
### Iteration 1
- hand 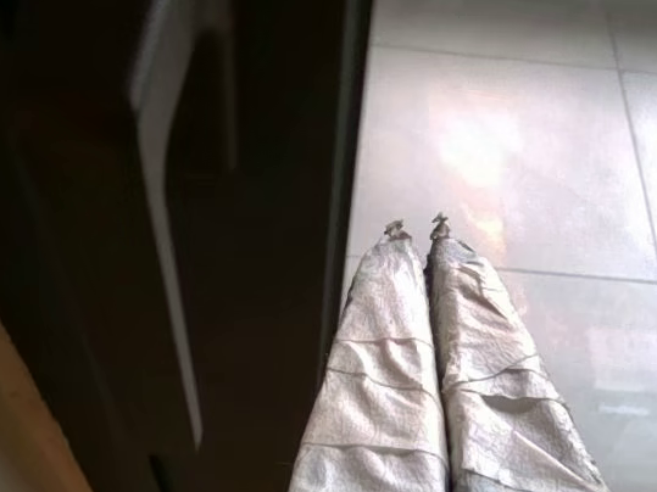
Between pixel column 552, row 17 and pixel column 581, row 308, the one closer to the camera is pixel column 581, row 308.
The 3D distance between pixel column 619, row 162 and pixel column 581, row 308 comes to 0.42 m.
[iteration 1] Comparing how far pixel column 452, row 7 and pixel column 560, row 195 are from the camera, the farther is pixel column 452, row 7.

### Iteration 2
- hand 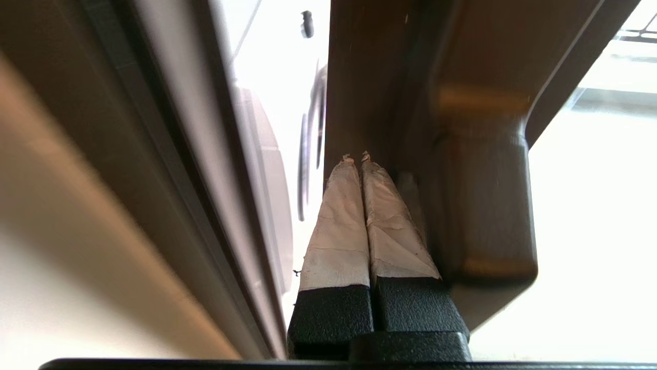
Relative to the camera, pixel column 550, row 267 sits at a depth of 1.44 m.
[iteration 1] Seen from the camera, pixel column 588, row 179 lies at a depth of 1.76 m.
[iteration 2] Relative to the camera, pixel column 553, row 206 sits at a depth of 1.62 m.
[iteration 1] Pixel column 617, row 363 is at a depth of 1.49 m.
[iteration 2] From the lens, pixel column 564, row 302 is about 1.35 m away.
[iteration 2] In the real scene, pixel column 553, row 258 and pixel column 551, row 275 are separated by 0.09 m, point to point.
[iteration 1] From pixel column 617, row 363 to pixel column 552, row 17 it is 0.97 m.
